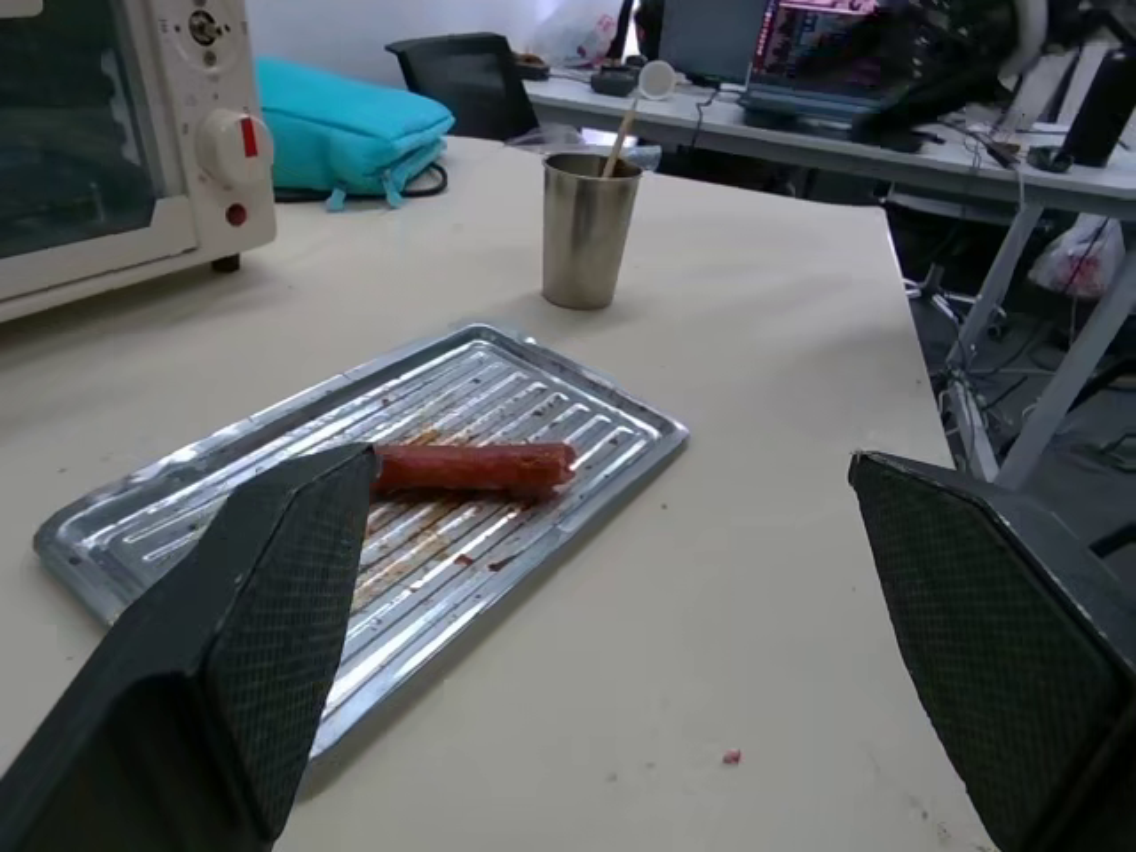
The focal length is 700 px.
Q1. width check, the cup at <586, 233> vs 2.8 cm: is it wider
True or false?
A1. True

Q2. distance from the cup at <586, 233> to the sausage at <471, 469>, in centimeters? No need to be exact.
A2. 20

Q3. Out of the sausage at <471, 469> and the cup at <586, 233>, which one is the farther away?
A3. cup

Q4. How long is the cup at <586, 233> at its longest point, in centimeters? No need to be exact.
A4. 10

